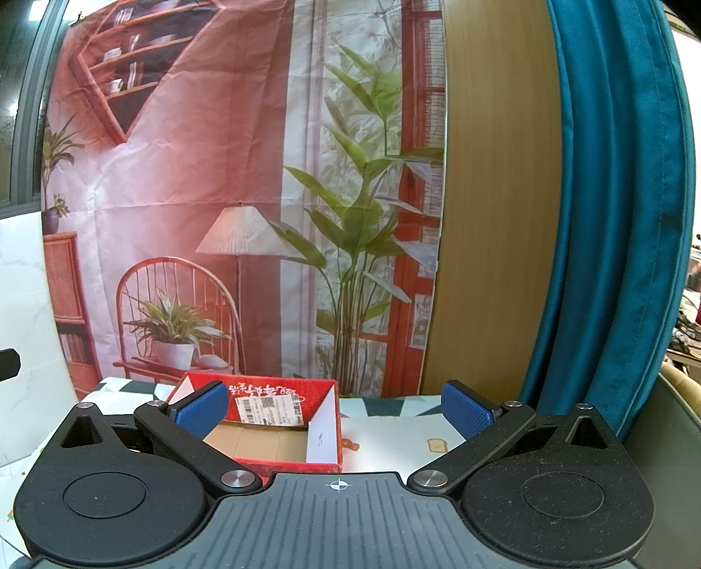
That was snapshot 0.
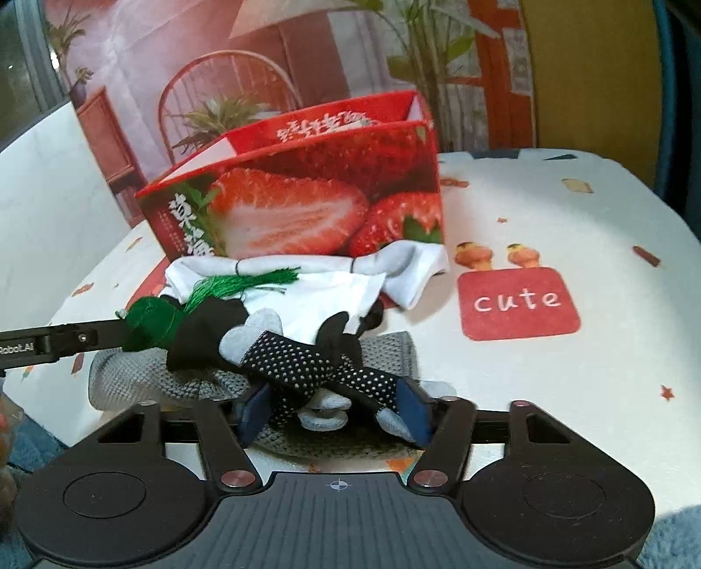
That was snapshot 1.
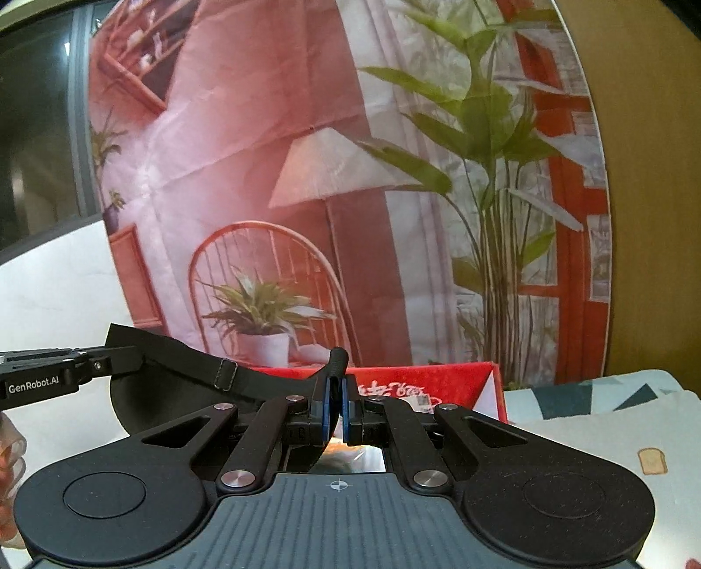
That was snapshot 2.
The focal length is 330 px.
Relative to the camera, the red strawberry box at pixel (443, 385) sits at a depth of 12.9 inches.
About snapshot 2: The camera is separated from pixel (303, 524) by 1.8 inches.
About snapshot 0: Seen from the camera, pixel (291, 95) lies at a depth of 26.3 inches.
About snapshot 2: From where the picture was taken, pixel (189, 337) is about 32.9 inches away.
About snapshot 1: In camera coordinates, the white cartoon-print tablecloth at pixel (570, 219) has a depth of 11.2 inches.
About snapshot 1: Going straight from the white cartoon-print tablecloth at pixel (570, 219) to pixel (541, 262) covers 3.9 inches.
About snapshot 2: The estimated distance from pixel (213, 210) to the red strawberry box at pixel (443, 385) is 23.0 inches.
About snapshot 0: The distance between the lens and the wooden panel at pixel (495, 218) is 26.9 inches.
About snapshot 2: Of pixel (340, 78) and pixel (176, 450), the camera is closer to pixel (176, 450).
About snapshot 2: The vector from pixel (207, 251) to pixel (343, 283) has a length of 13.0 inches.
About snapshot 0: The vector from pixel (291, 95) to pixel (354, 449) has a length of 31.9 inches.
